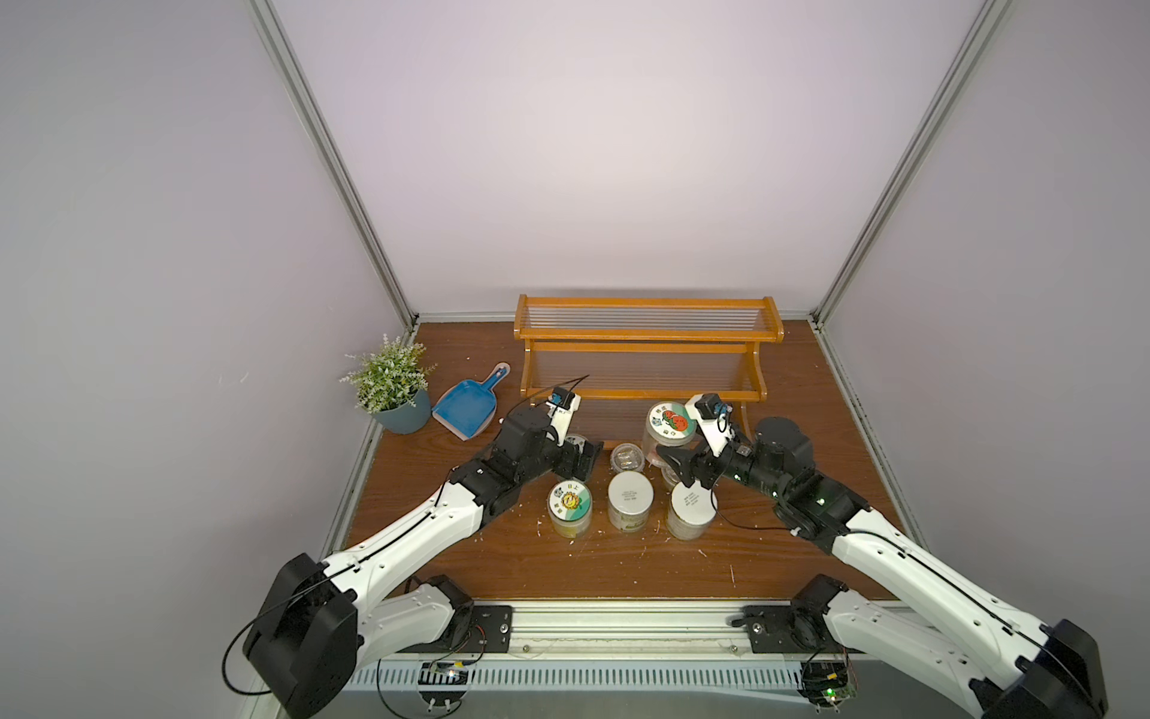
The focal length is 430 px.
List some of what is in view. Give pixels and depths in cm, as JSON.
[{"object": "small clear tub red contents", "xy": [626, 456], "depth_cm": 89.3}, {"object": "teal plant pot", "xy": [409, 417], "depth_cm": 91.5}, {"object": "artificial green plant", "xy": [389, 376], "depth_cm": 89.0}, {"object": "blue plastic dustpan", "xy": [466, 407], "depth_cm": 104.8}]
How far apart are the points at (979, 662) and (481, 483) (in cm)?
57.5
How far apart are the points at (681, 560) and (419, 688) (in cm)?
49.2
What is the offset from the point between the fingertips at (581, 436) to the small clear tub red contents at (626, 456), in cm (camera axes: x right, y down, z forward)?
9.1, 5.5, 6.8
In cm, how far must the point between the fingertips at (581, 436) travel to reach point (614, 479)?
10.3
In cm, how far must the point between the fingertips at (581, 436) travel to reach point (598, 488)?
10.4
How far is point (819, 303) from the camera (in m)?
1.242
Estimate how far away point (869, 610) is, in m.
0.602
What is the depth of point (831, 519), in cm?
53.4
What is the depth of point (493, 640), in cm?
73.9
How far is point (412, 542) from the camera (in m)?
0.489
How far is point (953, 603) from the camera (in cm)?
44.4
